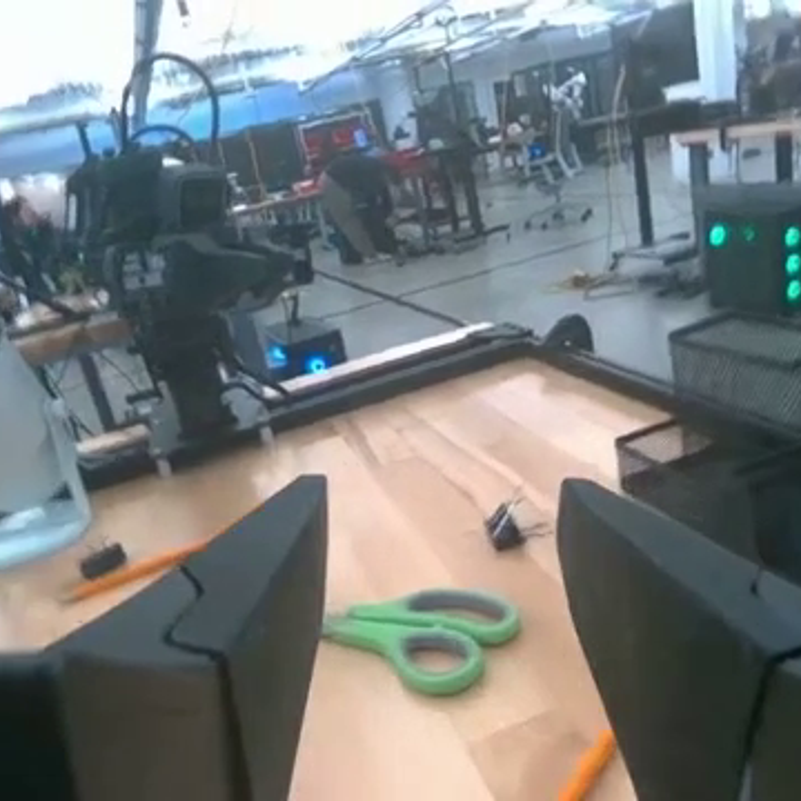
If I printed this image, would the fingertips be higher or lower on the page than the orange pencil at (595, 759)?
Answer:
higher
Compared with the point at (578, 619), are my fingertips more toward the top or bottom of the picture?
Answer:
top
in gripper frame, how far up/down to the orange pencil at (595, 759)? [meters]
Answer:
down 0.184m
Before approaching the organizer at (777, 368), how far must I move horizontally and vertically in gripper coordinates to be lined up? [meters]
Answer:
right 0.213m, down 0.073m
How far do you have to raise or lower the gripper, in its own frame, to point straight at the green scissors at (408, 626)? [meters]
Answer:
down 0.201m
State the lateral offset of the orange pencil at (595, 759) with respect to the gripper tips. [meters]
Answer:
right 0.075m
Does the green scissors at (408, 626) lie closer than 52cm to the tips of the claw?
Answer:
yes
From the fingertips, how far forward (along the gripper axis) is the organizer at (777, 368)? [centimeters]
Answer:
about 29.4cm
